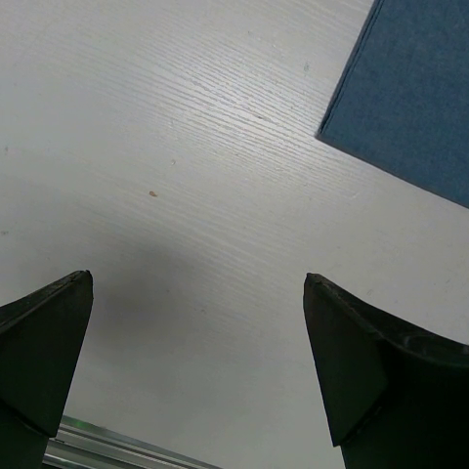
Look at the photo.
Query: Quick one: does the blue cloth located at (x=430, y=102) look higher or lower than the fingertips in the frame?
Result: The blue cloth located at (x=430, y=102) is higher in the frame.
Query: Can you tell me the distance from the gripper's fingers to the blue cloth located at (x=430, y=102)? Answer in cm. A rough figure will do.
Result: Straight-line range from the fingertips to the blue cloth located at (x=430, y=102): 26 centimetres.
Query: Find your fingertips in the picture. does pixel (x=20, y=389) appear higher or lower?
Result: Pixel (x=20, y=389) is lower in the picture.
